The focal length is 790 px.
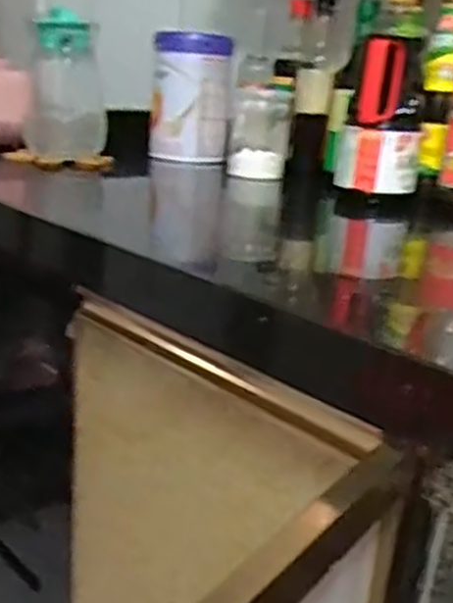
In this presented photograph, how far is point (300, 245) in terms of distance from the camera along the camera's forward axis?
1279 mm

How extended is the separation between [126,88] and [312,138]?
0.431 meters

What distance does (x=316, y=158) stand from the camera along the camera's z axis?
4.036ft

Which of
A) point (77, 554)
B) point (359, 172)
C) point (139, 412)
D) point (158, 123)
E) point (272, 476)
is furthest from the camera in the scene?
point (158, 123)

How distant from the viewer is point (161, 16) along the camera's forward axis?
1502 mm

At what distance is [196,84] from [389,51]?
393 millimetres

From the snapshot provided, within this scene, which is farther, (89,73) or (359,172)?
(89,73)

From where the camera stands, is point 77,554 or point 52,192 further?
point 52,192

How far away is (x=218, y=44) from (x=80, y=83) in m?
0.257

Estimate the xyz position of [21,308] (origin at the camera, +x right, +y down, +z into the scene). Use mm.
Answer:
(-429, 17, 1651)

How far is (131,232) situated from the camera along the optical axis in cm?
134.1

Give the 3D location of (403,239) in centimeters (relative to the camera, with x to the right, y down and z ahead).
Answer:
(23.4, -8.0, 105.7)

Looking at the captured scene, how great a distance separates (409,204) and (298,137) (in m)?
0.237

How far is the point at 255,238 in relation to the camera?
125.1cm

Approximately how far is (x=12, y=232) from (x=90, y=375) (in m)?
0.872

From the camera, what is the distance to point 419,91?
3.380ft

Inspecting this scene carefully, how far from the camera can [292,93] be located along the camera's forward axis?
119.9 cm

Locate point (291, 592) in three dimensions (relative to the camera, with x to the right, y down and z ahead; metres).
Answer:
(0.033, 0.145, 0.378)

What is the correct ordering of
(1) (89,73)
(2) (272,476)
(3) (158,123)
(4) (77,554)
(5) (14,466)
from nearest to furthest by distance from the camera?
(2) (272,476) → (4) (77,554) → (1) (89,73) → (3) (158,123) → (5) (14,466)

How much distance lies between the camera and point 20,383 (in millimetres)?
1650

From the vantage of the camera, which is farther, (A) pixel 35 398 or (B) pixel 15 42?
(A) pixel 35 398

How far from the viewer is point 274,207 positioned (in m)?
1.248

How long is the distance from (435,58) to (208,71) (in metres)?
0.401
